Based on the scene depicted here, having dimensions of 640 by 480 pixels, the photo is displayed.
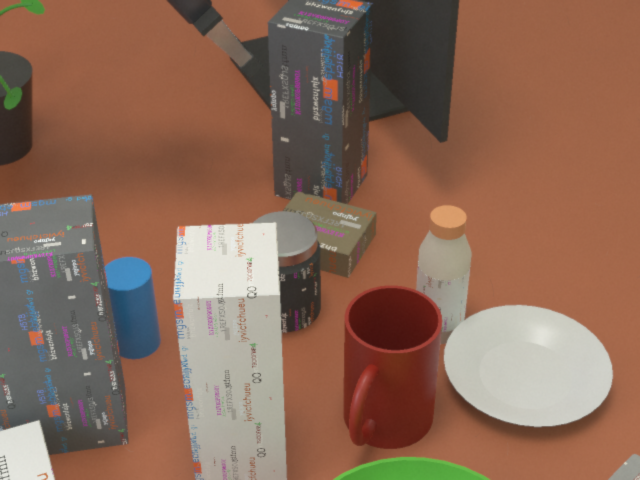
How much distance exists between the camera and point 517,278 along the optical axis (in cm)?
104.2

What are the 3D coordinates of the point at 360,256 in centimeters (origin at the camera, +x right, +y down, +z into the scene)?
(3.9, 1.6, 106.2)

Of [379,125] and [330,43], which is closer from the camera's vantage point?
[330,43]

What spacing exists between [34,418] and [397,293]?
0.30 m

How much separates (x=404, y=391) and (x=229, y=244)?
19.0cm

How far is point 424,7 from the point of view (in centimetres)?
102.4

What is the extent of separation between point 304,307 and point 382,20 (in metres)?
0.33

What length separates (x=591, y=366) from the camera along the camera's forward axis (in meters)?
0.94

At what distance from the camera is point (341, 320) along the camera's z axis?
1.00 m

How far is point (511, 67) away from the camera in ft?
4.40

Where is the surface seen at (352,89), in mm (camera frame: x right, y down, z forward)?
(31, -144, 1050)

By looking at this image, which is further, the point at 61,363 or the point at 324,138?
the point at 324,138

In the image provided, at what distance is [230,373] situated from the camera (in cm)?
76.6

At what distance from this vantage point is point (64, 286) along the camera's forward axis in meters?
0.77

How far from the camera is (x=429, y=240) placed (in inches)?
36.25

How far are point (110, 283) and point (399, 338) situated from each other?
0.805ft

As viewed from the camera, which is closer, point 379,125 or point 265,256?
point 265,256
